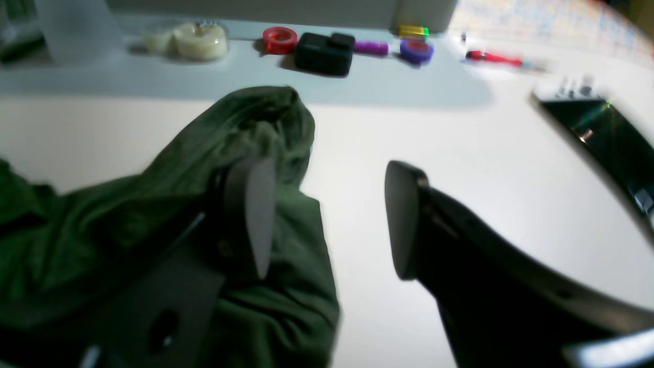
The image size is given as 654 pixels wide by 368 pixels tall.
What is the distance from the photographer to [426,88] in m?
0.395

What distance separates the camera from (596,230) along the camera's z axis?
0.903 ft

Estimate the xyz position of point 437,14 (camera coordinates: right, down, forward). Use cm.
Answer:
(19.1, -29.3, 49.5)

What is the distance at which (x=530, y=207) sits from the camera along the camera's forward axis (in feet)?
0.925

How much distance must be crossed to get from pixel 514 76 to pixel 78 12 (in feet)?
1.921

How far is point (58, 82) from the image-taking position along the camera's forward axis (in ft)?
0.993

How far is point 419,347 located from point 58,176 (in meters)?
0.306

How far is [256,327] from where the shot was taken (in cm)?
17.4

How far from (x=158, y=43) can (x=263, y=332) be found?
0.374m

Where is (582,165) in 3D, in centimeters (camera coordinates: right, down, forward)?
(30.0, -2.1, 33.4)

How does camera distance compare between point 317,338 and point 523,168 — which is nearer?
point 317,338

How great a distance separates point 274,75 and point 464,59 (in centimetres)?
31.1

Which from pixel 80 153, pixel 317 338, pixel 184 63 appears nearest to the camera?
pixel 317 338

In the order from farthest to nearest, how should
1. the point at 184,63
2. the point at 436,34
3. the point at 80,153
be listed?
the point at 436,34
the point at 184,63
the point at 80,153

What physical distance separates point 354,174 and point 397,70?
0.222 meters

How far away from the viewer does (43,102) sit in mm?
282

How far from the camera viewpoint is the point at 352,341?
0.184 m

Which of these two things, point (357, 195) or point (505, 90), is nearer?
point (357, 195)

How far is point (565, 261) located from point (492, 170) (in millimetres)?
106

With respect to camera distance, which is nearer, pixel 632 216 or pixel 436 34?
pixel 632 216

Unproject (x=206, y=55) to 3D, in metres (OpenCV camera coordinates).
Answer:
(-0.153, -0.163, 0.365)

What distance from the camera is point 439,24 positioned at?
0.508 metres

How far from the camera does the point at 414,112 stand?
355 millimetres
